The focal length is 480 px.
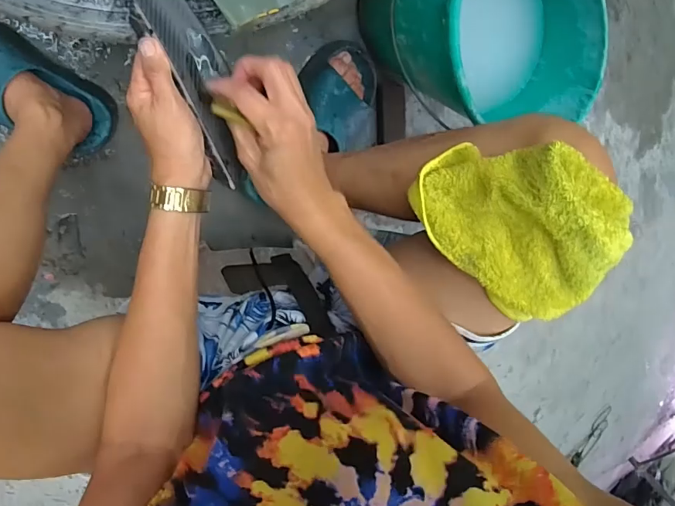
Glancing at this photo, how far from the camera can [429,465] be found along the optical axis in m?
0.261

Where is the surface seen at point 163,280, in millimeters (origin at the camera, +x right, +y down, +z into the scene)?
(-134, 22, 353)

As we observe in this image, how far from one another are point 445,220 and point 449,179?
33mm

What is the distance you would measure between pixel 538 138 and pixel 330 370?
260 mm

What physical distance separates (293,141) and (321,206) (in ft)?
0.202

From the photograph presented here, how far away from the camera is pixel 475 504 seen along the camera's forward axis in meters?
0.235

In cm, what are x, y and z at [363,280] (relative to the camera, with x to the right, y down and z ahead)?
(2.2, 2.3, 39.5)

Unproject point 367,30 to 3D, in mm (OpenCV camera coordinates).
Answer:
(55, -308, 619)

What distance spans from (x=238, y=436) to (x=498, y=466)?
0.598ft

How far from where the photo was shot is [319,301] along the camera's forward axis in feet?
1.590

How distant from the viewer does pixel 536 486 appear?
0.246m

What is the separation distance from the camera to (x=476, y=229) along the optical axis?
379 millimetres

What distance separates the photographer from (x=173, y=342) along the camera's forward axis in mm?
350

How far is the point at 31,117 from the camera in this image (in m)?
0.412

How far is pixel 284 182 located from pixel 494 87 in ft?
1.465

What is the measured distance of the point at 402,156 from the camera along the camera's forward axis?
1.559ft

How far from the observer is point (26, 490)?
0.846 metres

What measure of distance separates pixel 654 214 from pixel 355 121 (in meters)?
1.131
